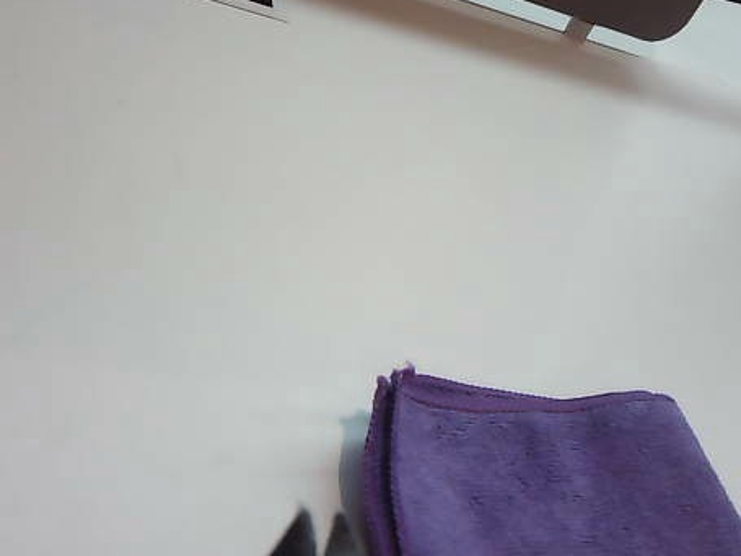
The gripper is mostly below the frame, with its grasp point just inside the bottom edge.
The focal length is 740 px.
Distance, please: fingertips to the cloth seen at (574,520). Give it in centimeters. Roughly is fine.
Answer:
around 21 centimeters
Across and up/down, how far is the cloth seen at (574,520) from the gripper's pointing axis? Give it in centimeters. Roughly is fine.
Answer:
8 centimeters right / 14 centimeters down
